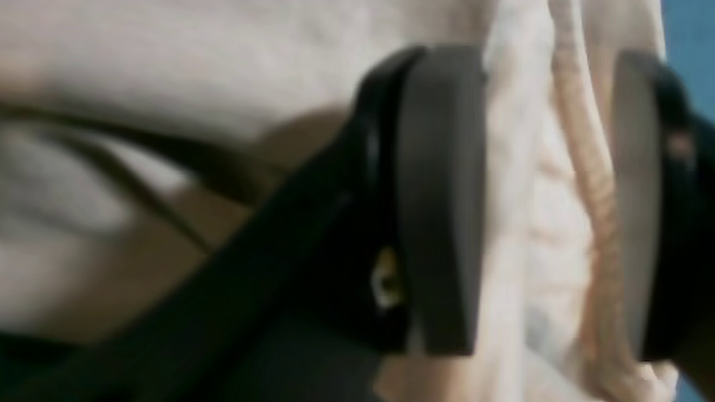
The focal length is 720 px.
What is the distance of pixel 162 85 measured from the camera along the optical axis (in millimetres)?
134

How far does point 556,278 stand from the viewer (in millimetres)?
157

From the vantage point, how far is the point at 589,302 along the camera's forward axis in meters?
0.157

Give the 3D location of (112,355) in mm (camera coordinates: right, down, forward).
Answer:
(-20, 13, 70)

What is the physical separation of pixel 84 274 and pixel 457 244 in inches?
4.02

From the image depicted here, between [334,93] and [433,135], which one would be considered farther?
[334,93]

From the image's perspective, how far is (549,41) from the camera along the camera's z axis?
0.479 feet

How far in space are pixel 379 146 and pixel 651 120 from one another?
0.110 ft

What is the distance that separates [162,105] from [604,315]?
0.100m

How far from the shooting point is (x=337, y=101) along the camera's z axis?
133mm

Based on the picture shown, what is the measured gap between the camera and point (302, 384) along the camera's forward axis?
79 mm

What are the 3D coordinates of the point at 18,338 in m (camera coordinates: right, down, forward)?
(-0.068, 0.028, 0.176)

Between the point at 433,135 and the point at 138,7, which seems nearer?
the point at 433,135

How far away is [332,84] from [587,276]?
0.072m

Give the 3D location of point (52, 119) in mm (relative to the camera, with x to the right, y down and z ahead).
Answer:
(-55, -16, 152)

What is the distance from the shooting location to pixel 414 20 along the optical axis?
127mm

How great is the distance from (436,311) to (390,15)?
59 mm

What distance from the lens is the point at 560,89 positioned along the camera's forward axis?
15.2 cm

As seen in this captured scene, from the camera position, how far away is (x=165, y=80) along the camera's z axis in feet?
0.440
